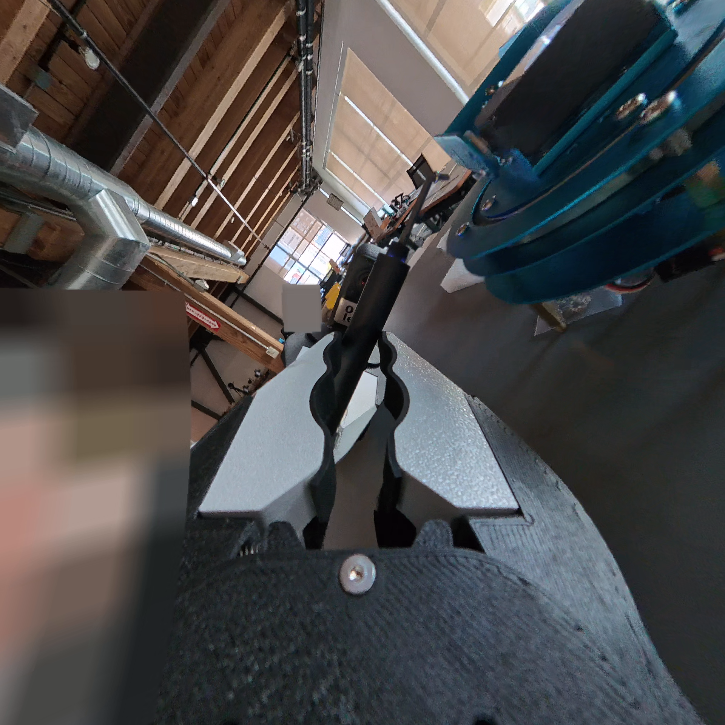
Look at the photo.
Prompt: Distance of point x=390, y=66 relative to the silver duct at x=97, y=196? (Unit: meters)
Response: Estimated: 4.256 m.

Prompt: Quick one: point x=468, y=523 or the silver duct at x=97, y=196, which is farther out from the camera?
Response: The silver duct at x=97, y=196 is deeper.

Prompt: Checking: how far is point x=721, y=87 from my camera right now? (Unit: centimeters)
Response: 6.1 cm from the camera.

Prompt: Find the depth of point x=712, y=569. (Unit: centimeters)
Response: Roughly 7.5 cm.

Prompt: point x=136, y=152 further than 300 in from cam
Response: nope

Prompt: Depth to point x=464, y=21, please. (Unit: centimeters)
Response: Roughly 332.4 cm from the viewpoint.

